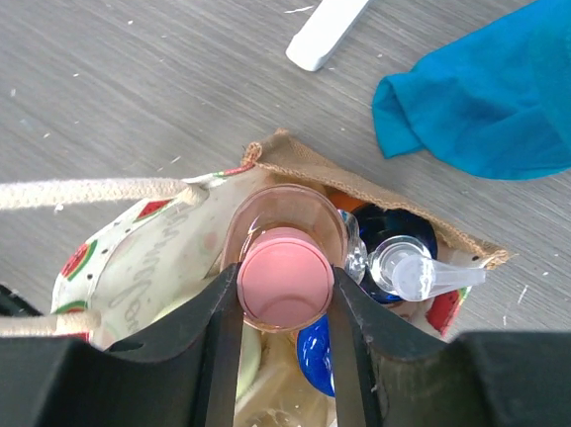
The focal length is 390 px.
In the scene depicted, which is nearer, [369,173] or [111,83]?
[369,173]

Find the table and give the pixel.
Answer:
(436, 209)

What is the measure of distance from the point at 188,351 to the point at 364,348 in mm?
33

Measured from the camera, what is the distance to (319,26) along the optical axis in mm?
322

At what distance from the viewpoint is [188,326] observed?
0.09 meters

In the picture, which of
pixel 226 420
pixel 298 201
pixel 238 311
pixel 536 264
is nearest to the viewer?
pixel 226 420

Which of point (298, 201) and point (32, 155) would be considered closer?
point (298, 201)

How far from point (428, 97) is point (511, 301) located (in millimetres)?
183

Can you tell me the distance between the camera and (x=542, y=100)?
0.393 ft

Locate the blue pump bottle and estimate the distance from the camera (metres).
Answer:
(401,257), 0.158 metres

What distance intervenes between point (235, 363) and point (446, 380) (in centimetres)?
9.0

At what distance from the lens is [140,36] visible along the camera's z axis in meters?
0.37

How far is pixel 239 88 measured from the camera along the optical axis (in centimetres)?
35.4

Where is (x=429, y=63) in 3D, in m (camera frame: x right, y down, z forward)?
(0.117, -0.121, 0.314)

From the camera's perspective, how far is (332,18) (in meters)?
0.32

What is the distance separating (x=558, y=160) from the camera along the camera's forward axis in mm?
224

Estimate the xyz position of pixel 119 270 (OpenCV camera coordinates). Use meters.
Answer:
(-0.095, 0.033, 0.223)

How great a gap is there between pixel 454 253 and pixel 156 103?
0.973ft

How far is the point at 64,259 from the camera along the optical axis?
1.241 ft
